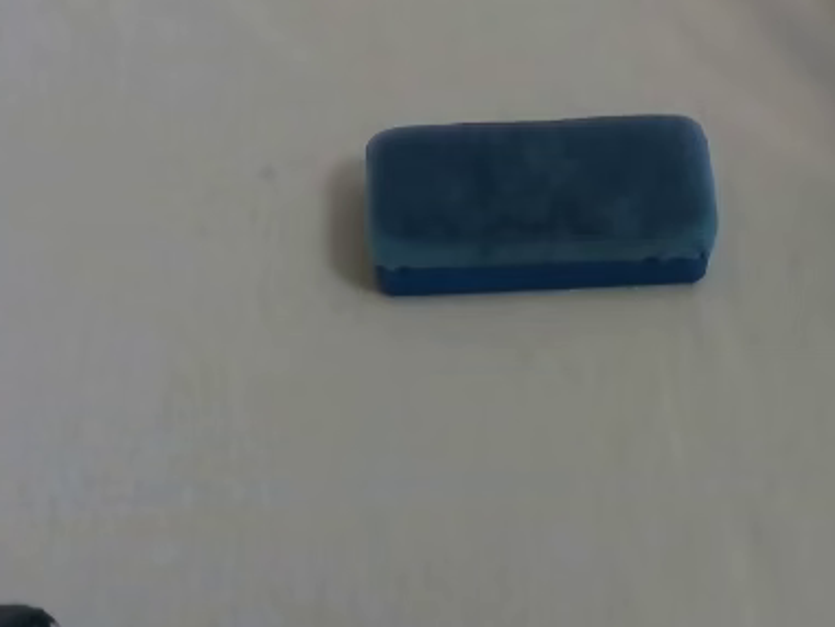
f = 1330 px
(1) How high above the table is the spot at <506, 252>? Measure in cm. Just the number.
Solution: 2.0
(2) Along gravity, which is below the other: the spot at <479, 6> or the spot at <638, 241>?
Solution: spot at <479, 6>
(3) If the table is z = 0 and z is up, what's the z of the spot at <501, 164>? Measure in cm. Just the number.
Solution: 2.6
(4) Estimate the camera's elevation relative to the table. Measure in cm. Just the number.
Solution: 36.1
